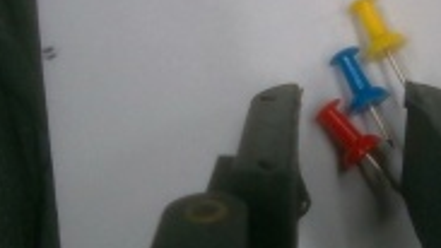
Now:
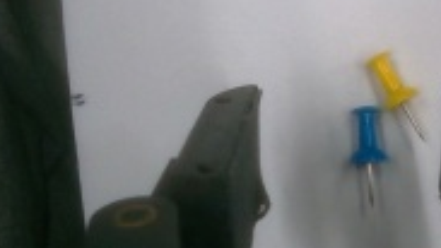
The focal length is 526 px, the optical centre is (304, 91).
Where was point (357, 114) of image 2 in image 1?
[341, 61]
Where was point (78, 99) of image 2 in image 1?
[48, 53]
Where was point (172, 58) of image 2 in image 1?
[148, 11]
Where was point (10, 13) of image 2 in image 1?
out of view
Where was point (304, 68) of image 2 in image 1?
[290, 16]
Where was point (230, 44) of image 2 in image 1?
out of view
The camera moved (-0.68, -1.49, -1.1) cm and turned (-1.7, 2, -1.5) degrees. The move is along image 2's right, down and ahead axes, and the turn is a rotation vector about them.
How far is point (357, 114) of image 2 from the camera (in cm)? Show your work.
Match in image 1: (341, 61)
Lens distortion: small
Without the rotation = (341, 61) rotated by (1.7, -2, 1.5) degrees = (324, 46)
Disparity in y = 46 - 114 = -68 px
Pixels from centre = 46 - 91 = -45 px
Depth = (focal length · move down - pixels from centre · move ahead) / disparity = (526 · (-1.49) - (-45) · (-1.1)) / (-68) = (-783.74 - 49.5) / (-68) = -833.24 / (-68) = 12.3 cm
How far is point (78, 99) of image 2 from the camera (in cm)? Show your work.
Match in image 1: (48, 53)
Lens distortion: small
Without the rotation = (48, 53) rotated by (1.7, -2, 1.5) degrees = (25, 29)
Disparity in y = 29 - 99 = -70 px
Pixels from centre = 29 - 91 = -62 px
Depth = (focal length · move down - pixels from centre · move ahead) / disparity = (526 · (-1.49) - (-62) · (-1.1)) / (-70) = (-783.74 - 68.2) / (-70) = -851.94 / (-70) = 12.2 cm
